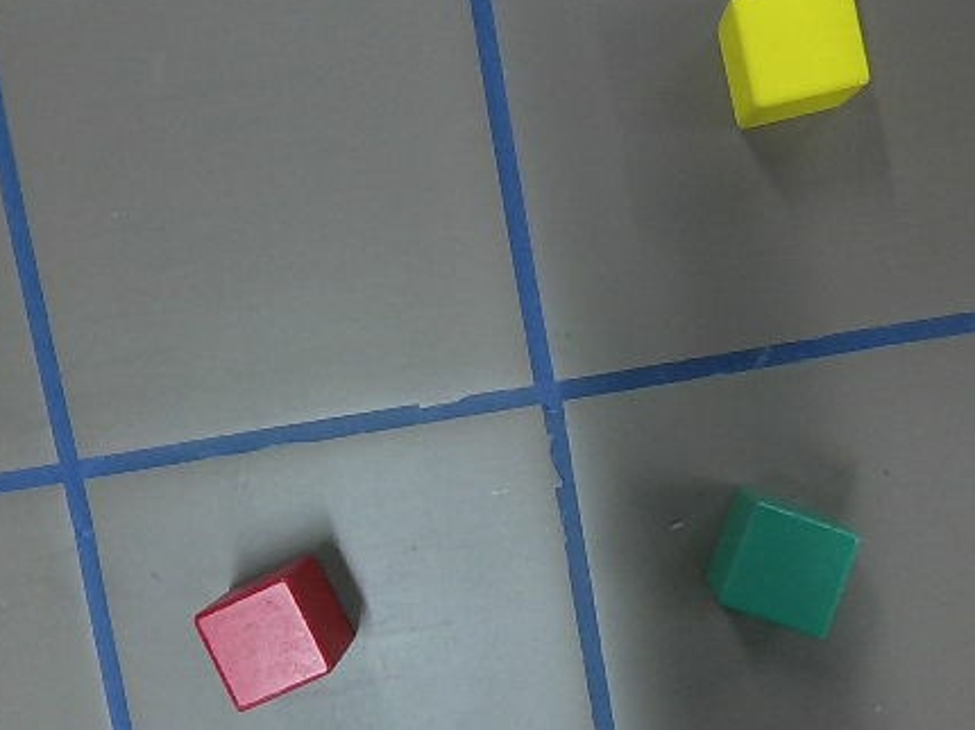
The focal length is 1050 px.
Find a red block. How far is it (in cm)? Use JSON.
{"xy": [275, 633], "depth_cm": 47.0}
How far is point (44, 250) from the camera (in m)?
0.512
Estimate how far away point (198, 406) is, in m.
0.517
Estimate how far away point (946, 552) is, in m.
0.508
